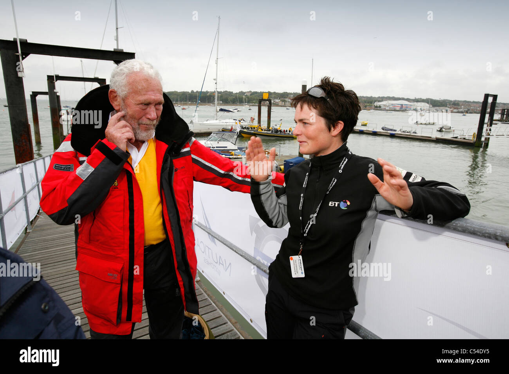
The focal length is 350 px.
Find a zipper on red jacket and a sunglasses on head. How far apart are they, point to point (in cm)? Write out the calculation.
Zipper on red jacket: pixel (130, 245), depth ~ 107.5 cm
Sunglasses on head: pixel (320, 94), depth ~ 99.5 cm
Offset across the image ~ 72.2 cm
Depth offset = 107.5 - 99.5 = 8.0 cm
Distance = sqrt(offset across the image**2 + depth offset**2) = sqrt(72.2**2 + 8.0**2) = 72.6 cm
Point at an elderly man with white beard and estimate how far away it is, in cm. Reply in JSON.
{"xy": [134, 204], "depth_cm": 108.1}
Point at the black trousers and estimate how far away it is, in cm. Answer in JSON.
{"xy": [158, 295], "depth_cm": 121.1}
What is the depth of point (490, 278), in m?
0.818
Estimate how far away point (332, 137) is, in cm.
100.8
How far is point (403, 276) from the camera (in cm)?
97.5
